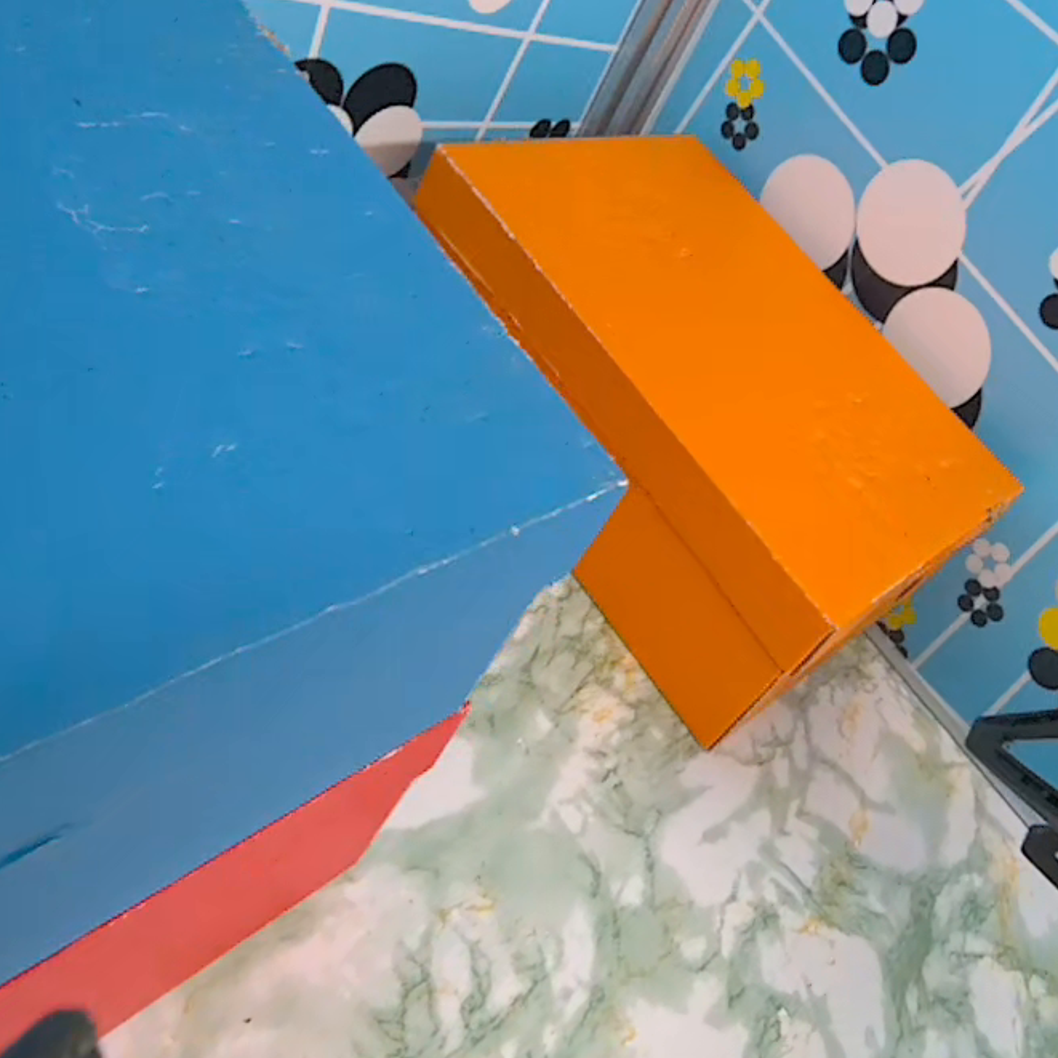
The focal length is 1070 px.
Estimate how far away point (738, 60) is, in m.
0.781
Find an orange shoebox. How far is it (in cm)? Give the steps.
Pixel: (809, 479)
Edges: (499, 145), (867, 623)
Span in the image = √((867 − 499)² + (623 − 145)²) = 603 px
Actual span ≈ 33.4 cm
Distance = focal length × actual span / span in the image = 1070 × 33.4 / 603 = 59.3 cm
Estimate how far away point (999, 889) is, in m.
0.633
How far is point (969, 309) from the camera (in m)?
0.714
